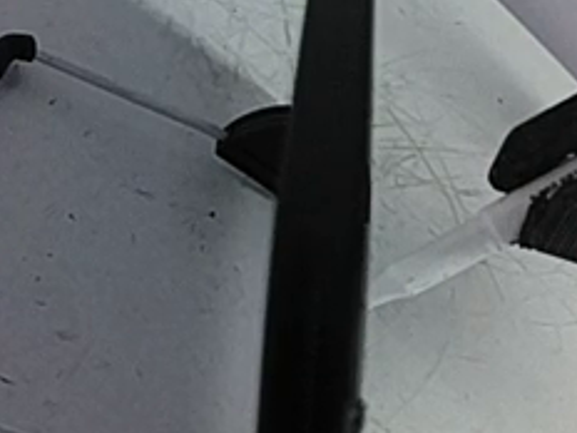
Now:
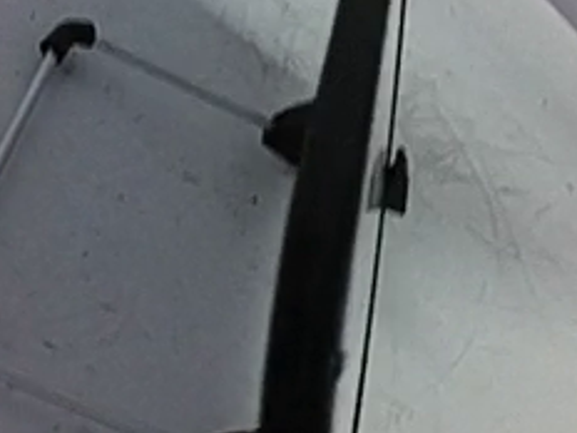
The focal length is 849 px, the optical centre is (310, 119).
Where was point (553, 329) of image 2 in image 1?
[525, 333]
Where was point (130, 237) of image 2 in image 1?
[84, 260]
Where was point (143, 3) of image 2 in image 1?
[85, 12]
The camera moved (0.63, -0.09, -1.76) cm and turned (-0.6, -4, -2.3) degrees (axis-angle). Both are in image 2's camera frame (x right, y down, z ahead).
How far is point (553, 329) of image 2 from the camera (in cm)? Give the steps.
In image 1: (525, 333)
Lens distortion: too large to triangulate
Depth ~ 41.9 cm
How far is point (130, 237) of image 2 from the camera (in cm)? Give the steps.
In image 1: (84, 260)
Lens distortion: too large to triangulate
Depth ~ 30.5 cm
